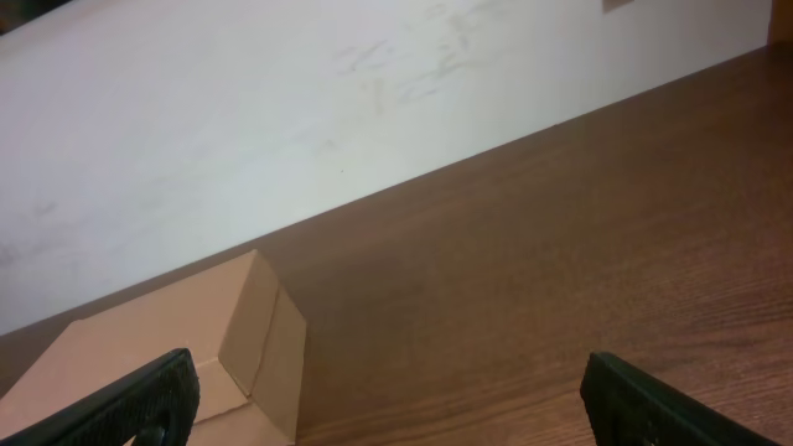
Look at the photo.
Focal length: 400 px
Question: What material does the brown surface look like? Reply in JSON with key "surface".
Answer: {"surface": "wood"}

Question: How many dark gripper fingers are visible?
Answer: Two.

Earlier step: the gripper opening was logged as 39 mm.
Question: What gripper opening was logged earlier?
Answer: The logged gripper opening was 39 mm.

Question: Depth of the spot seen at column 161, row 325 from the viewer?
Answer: 30.9 cm

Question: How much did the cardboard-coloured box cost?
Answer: Can't tell from the photo.

